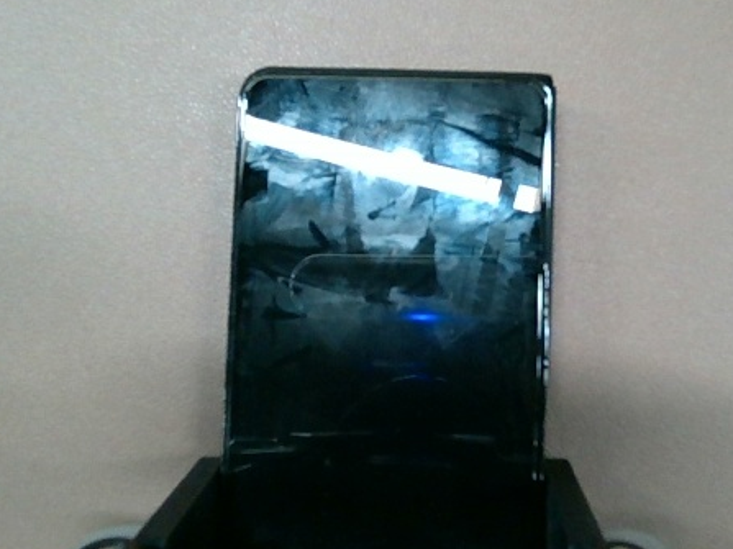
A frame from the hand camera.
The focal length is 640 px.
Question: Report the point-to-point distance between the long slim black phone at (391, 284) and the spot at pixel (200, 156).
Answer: Approx. 56 millimetres

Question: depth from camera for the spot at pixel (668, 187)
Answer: Approx. 147 millimetres

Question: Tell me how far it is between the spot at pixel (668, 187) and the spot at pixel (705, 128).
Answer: Approx. 18 millimetres

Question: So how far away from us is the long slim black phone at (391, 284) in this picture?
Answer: Approx. 141 millimetres

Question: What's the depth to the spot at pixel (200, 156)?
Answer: Approx. 156 millimetres

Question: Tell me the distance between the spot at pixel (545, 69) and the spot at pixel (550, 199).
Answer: Approx. 35 millimetres

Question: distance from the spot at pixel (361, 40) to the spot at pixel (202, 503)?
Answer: Approx. 111 millimetres

